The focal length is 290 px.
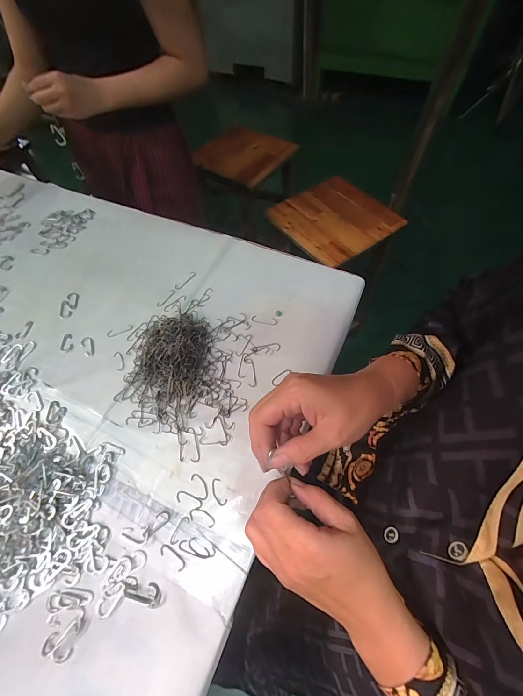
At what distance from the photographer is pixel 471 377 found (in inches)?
8.47

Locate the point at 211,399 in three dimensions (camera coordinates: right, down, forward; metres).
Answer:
(-0.071, 0.073, 0.421)

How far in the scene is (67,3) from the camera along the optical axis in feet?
1.562

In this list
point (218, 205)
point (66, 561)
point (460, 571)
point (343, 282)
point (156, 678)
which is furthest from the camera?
point (218, 205)

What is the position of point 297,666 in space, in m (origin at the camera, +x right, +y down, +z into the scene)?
(0.054, 0.474, 0.438)

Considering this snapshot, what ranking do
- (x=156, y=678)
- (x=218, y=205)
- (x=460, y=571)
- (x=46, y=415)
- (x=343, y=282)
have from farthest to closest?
(x=218, y=205)
(x=343, y=282)
(x=46, y=415)
(x=156, y=678)
(x=460, y=571)

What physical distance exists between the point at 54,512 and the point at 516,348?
1.578 feet

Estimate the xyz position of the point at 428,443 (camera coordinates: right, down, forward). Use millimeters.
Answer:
(138, 79, 244)

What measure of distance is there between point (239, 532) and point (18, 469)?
11.28 inches

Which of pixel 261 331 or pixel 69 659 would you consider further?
pixel 261 331

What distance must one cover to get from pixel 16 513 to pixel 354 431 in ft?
1.320

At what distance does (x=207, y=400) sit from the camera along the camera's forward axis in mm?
421

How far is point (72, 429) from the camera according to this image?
41.0cm

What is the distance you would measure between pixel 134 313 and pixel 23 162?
1.203m

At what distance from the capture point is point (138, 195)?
29.31 inches

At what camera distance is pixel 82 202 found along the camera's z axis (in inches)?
25.76

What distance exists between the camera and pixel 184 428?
0.402 metres

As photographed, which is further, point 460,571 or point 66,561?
point 66,561

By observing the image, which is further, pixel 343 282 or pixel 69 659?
pixel 343 282

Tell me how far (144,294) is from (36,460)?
29.6 centimetres

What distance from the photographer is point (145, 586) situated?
0.321 m

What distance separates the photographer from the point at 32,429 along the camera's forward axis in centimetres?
40.7

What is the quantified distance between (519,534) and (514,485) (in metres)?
0.027
